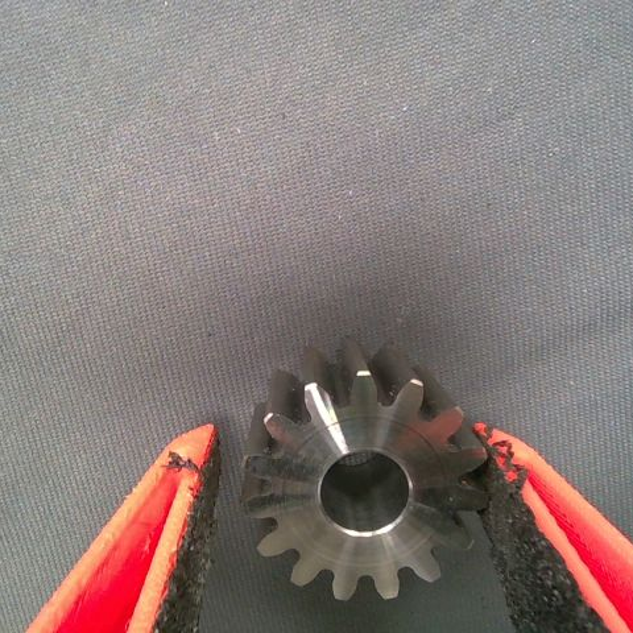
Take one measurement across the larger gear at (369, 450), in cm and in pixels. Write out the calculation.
True size ≈ 4.5 cm
Endpoints: (347, 597), (386, 347)
Size in the image = √((386 − 347)² + (597 − 347)²) = 253 px
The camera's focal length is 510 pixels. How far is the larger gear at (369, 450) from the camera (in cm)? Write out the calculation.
Distance = focal length × true size / size in the image = 510 × 4.5 / 253 = 9.1 cm
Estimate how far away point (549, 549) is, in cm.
6.8
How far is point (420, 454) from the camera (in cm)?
8.0
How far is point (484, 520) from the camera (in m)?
0.087
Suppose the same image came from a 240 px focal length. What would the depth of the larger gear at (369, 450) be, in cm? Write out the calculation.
Distance = focal length × true size / size in the image = 240 × 4.5 / 253 = 4.3 cm
